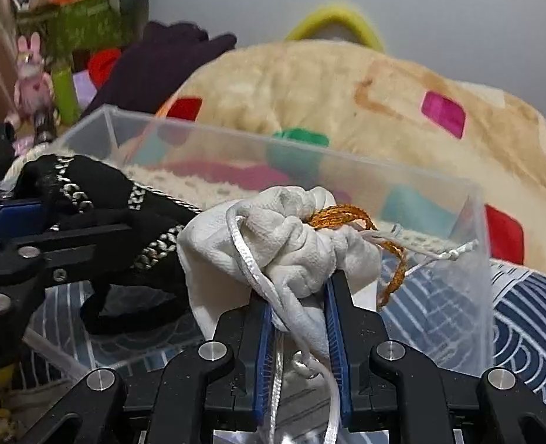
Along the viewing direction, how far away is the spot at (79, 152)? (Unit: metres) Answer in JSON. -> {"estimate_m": 0.221}
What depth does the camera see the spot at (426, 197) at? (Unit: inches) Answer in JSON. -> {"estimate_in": 7.6}
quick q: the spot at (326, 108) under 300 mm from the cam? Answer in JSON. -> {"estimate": false}
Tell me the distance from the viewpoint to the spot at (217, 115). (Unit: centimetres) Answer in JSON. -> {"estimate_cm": 55.6}
